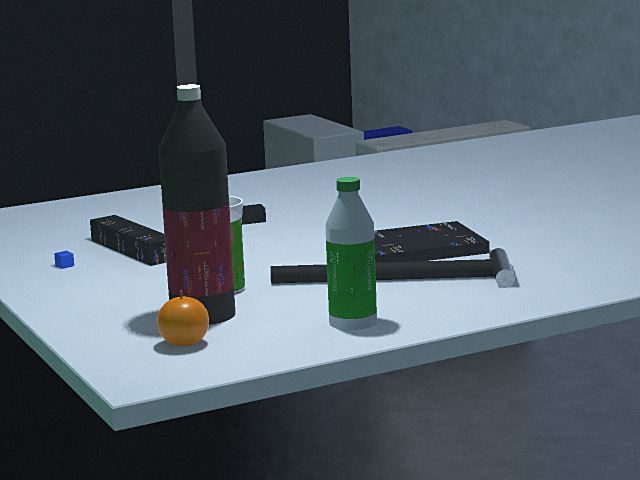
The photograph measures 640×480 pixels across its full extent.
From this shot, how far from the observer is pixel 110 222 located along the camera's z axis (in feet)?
7.86

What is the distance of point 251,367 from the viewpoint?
1.83 meters

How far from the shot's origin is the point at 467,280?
7.015ft

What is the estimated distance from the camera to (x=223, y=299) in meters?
2.00

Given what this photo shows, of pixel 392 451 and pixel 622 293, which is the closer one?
pixel 622 293

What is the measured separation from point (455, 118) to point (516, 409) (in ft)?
8.21

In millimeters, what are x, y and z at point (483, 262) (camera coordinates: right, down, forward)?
(232, 32, 2139)

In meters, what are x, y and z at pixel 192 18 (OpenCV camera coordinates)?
(-0.448, -0.778, 5.298)

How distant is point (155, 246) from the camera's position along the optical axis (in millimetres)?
2272

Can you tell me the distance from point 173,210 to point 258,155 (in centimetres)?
376.3

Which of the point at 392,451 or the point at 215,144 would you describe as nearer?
the point at 215,144

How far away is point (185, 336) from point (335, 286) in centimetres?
20.5

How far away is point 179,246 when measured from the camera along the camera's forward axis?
196.8 cm

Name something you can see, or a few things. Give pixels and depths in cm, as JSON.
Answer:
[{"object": "block", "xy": [253, 214], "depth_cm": 249.2}, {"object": "box", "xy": [129, 239], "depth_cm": 231.5}]

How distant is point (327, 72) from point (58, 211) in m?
3.42

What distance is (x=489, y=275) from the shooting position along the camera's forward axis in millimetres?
2141

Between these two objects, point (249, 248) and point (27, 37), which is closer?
point (249, 248)

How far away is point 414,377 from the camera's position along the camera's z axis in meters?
3.66
